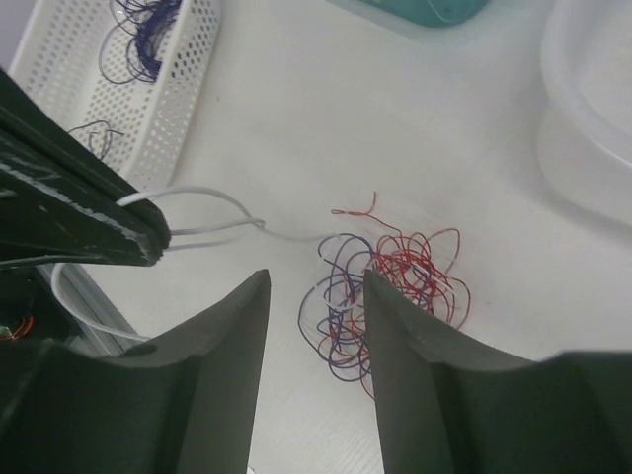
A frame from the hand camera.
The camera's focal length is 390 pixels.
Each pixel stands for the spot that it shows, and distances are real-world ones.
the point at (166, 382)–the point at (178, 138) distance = 44.3 centimeters
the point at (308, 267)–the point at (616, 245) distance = 26.6 centimeters
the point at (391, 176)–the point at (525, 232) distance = 13.2 centimeters
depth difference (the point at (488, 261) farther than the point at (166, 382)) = 28.5 centimeters
